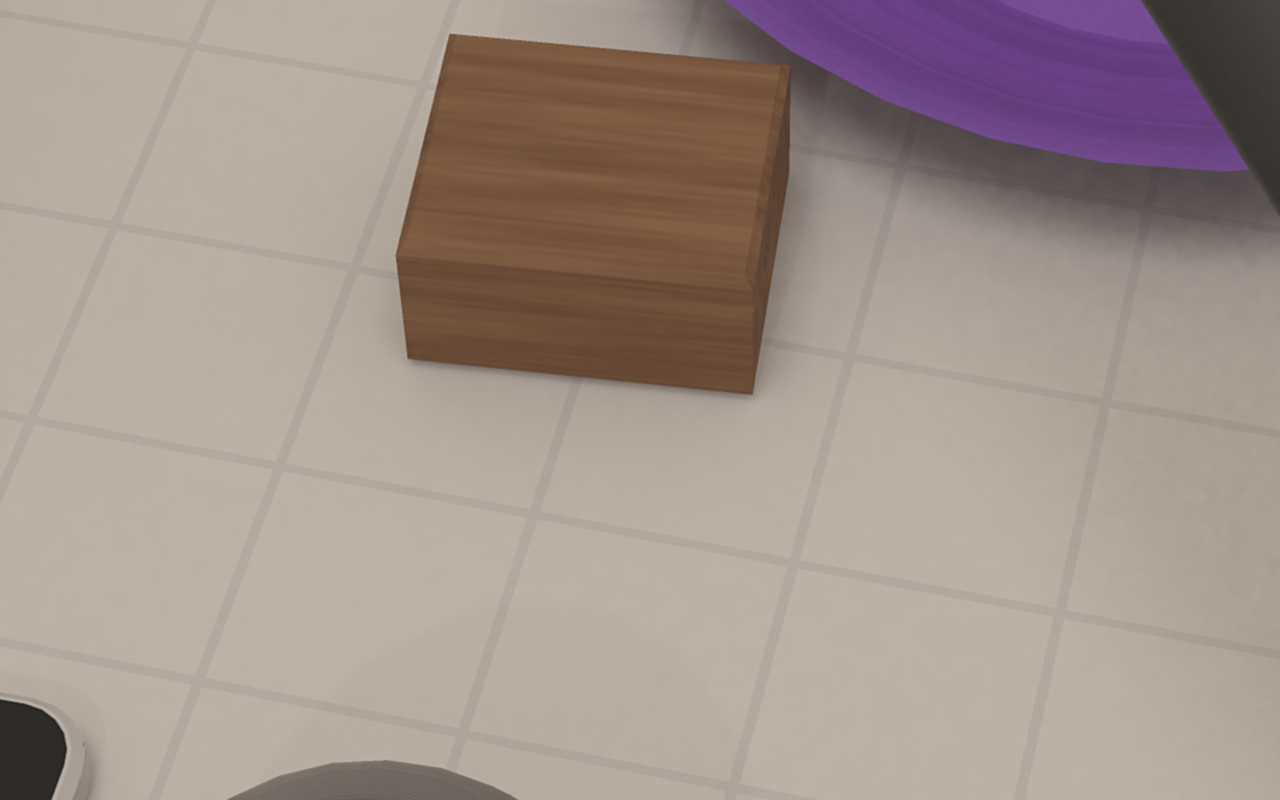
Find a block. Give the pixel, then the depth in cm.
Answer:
(596,213), 51.6 cm

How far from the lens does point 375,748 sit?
495 mm

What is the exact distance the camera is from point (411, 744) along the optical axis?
0.495 m

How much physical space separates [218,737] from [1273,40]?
172mm

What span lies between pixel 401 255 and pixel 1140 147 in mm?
103

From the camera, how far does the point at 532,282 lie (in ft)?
1.689

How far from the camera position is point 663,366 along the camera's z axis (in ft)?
1.723

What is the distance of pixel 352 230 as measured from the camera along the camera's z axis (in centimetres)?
54.9

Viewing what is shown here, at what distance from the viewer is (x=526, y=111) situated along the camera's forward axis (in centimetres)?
52.8

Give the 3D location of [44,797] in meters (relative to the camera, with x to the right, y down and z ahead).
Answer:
(-0.075, 0.050, 0.482)

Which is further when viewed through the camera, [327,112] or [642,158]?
[327,112]

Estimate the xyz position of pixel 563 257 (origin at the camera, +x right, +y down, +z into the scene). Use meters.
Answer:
(-0.010, -0.019, 0.512)

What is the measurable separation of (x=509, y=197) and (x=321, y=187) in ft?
0.149

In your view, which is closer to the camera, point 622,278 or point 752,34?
point 622,278

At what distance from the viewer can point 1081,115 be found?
1.757 ft

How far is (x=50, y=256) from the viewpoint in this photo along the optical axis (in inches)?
21.54

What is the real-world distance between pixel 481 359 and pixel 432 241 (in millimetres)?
23

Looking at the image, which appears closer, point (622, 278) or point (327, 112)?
point (622, 278)
